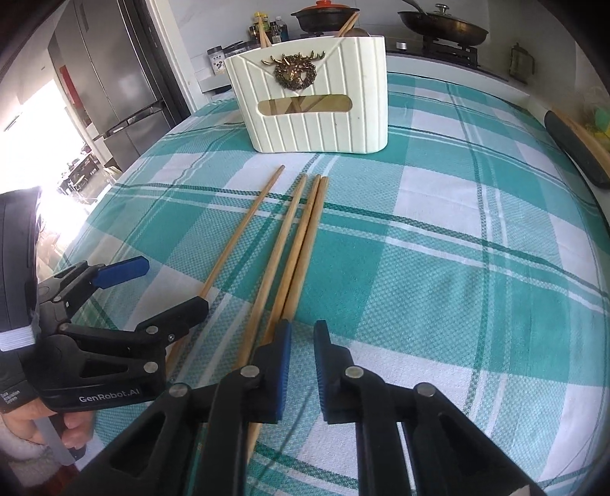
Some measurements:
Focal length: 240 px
What is the Euclidean distance between point (162,259) and the paired chopsticks at pixel (305,244)? A rough figure will do. Write numbers in words.
Fourteen centimetres.

Please report the distance between the lens and point (345,355). A rough figure will do. Write numbers in words.
Nine centimetres.

What's the camera depth reading for the paired chopsticks at pixel (305,244)? A rough figure will do. Write numbers in words.
Seventeen centimetres.

How far from point (223,276) is point (131,375)? A rough figure will do. Write numbers in words.
Ten centimetres.

